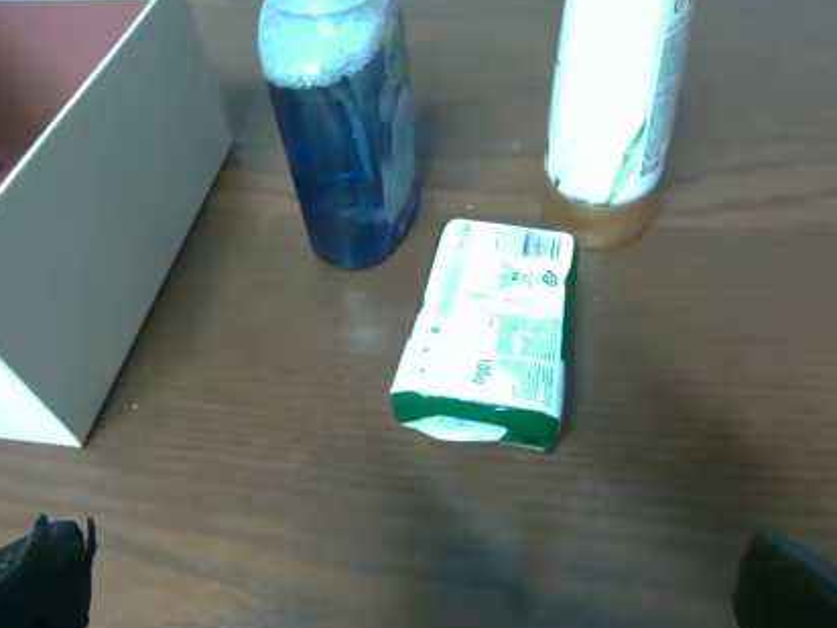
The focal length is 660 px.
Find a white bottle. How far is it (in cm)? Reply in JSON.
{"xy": [624, 39], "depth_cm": 21.8}
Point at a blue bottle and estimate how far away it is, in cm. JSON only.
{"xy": [330, 39], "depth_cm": 21.6}
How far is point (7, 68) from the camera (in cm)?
33.5
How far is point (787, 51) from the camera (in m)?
0.37
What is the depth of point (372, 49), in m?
0.23
